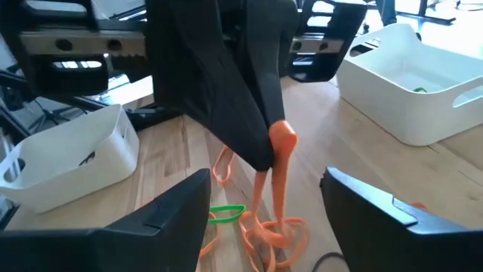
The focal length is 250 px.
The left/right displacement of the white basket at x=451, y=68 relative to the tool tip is 0.280m right.
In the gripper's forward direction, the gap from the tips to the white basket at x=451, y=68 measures 0.261m.
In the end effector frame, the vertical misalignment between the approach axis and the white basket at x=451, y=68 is 0.026m up.
